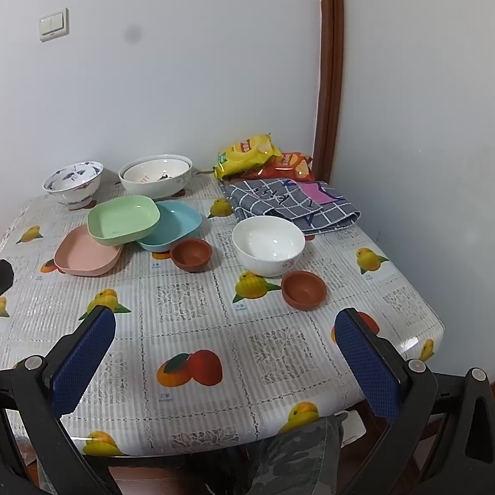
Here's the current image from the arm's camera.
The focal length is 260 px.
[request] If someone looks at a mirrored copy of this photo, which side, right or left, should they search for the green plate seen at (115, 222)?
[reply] right
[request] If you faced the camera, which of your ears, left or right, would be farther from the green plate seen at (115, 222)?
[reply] left
